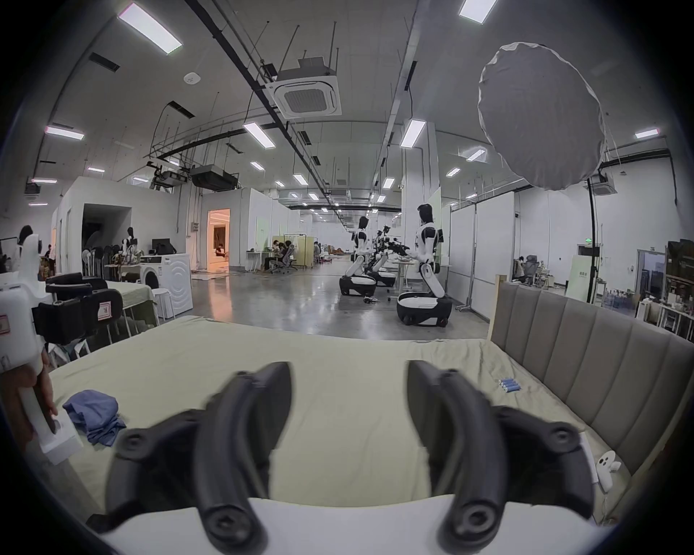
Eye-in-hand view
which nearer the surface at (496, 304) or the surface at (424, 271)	the surface at (496, 304)
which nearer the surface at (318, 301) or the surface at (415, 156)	the surface at (318, 301)
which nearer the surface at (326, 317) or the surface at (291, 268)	the surface at (326, 317)
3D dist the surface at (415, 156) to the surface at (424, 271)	4.89 m
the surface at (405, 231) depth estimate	5.91 m
